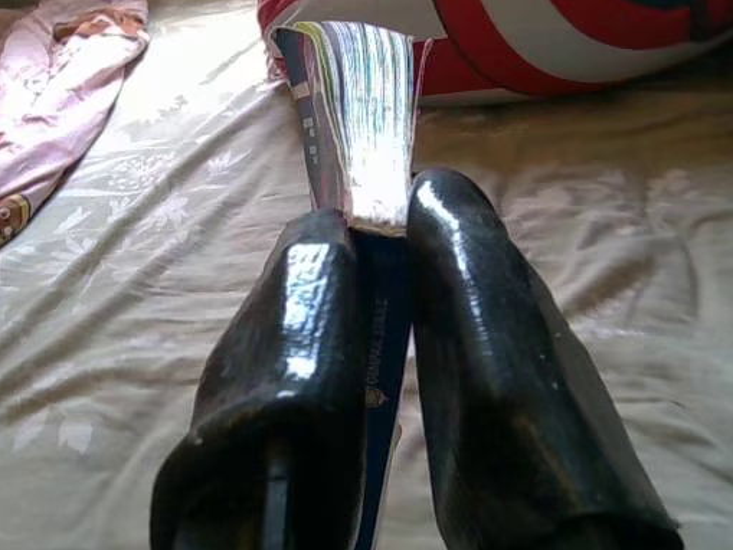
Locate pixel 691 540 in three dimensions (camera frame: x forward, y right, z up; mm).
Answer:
(301, 171, -140)

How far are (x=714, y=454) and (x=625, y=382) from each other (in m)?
0.07

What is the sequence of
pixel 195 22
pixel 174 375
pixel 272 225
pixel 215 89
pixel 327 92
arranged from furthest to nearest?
1. pixel 195 22
2. pixel 215 89
3. pixel 272 225
4. pixel 174 375
5. pixel 327 92

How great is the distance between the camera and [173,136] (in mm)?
759

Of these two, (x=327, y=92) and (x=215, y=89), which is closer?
(x=327, y=92)

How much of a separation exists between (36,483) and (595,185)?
52.5 cm

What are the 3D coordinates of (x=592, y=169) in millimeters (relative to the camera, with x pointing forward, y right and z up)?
(567, 224, 105)

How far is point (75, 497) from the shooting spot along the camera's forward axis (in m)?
0.38

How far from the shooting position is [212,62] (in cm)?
93.8

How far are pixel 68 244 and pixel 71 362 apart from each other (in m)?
0.19

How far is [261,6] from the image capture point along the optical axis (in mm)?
712

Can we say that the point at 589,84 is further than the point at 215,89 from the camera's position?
No

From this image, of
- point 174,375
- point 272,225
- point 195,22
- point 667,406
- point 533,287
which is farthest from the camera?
point 195,22

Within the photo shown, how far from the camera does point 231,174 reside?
2.187 feet

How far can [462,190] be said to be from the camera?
82 millimetres

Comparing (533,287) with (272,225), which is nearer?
(533,287)

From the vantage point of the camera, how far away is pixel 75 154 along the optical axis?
0.73m

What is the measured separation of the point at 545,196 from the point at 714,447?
0.28m

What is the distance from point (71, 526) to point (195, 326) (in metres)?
0.17

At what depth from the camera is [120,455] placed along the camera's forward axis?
39.7 centimetres

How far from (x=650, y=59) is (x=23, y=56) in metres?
0.96

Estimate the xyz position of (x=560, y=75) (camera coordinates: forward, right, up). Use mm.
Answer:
(617, 210, 216)

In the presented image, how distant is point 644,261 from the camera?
0.47m
